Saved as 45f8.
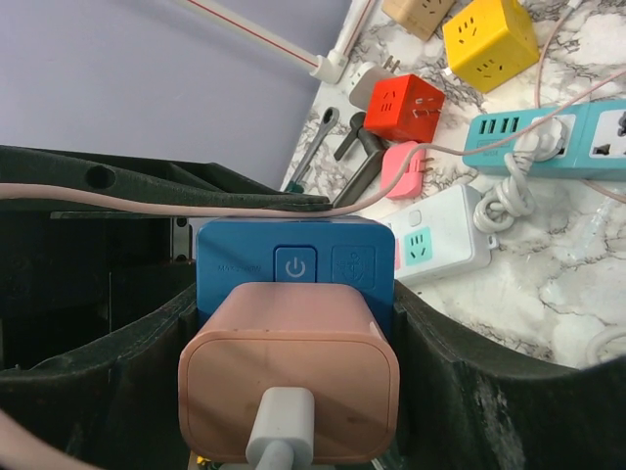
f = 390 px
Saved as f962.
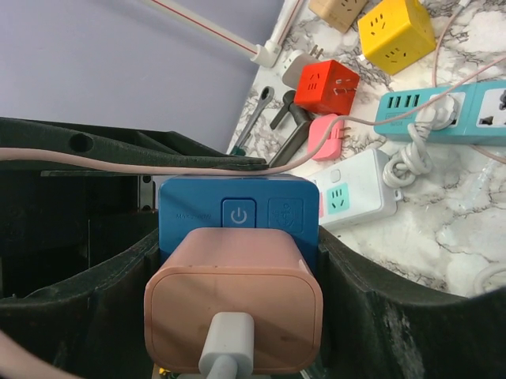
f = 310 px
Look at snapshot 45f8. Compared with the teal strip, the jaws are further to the left in the image.
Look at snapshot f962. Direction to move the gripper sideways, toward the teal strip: right.
